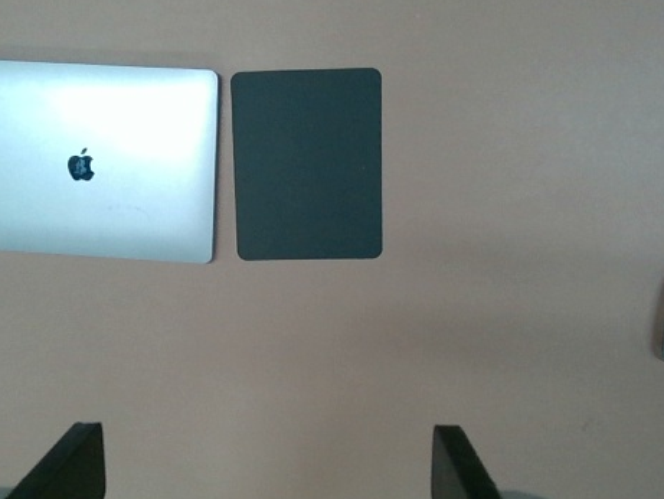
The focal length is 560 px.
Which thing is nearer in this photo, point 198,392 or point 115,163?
point 115,163

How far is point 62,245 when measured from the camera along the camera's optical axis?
0.62 metres

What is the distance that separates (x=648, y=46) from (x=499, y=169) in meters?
0.20

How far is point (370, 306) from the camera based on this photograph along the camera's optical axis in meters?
0.65

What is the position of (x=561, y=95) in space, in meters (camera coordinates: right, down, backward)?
(0.247, -0.167, -0.614)

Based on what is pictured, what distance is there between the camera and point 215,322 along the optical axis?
645 millimetres

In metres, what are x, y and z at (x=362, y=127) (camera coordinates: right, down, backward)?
(0.032, -0.134, -0.613)

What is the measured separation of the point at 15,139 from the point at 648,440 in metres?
0.81

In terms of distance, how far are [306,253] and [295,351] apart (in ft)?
0.38

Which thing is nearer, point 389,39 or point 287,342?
point 389,39

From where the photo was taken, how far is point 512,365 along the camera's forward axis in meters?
0.66

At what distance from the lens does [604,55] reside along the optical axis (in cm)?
60.9

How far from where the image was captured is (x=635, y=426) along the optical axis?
0.68 m

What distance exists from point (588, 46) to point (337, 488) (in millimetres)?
578

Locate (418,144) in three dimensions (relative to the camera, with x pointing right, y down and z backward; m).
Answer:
(0.094, -0.115, -0.618)

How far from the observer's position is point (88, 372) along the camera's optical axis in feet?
2.14

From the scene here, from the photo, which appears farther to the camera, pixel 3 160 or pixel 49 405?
pixel 49 405

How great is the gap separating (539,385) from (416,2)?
17.90 inches

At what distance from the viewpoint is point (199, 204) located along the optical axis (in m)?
0.62

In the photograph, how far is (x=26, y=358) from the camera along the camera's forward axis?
0.65 metres

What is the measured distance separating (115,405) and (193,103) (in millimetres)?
369
